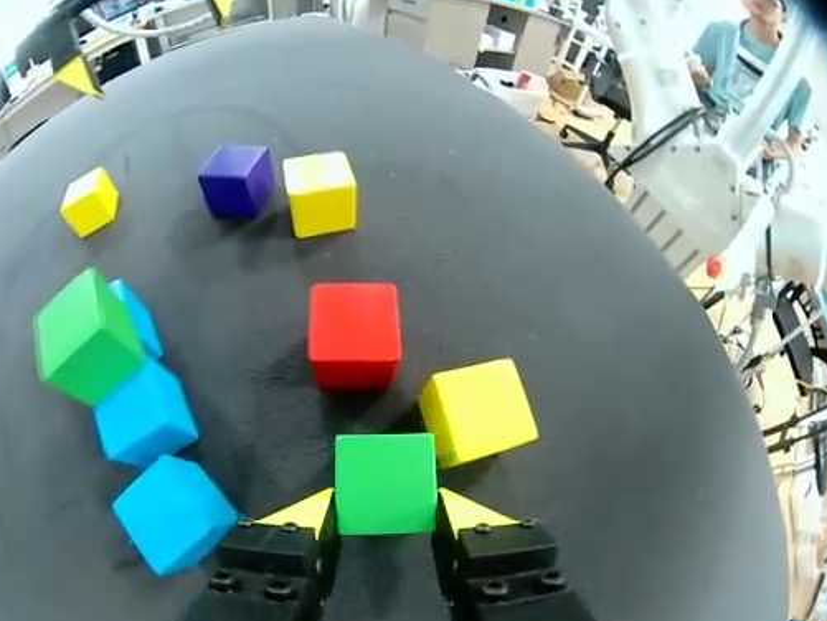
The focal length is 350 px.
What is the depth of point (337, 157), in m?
0.150
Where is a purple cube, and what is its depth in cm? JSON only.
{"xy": [235, 177], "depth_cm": 14.2}
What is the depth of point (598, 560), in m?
0.119
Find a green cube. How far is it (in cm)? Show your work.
Location: (387, 471)
Edges: (335, 485), (436, 483)
Span in pixels = sqrt((436 - 335)^2 + (485 - 483)^2) = 101 px
Real span ≈ 3.0 cm
Distance from the camera = focal length * real span / span in pixels = 350 * 3.0 / 101 = 10.4 cm
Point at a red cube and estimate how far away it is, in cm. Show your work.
Location: (354, 331)
Edges: (309, 336), (400, 336)
Span in pixels = 400 - 309 = 91 px
Real span ≈ 3.1 cm
Distance from the camera = focal length * real span / span in pixels = 350 * 3.1 / 91 = 11.9 cm
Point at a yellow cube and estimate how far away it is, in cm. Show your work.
Location: (477, 417)
Edges: (462, 369), (490, 453)
Span in pixels = sqrt((490 - 462)^2 + (453 - 369)^2) = 89 px
Real span ≈ 3.0 cm
Distance from the camera = focal length * real span / span in pixels = 350 * 3.0 / 89 = 11.8 cm
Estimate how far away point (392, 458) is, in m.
0.101
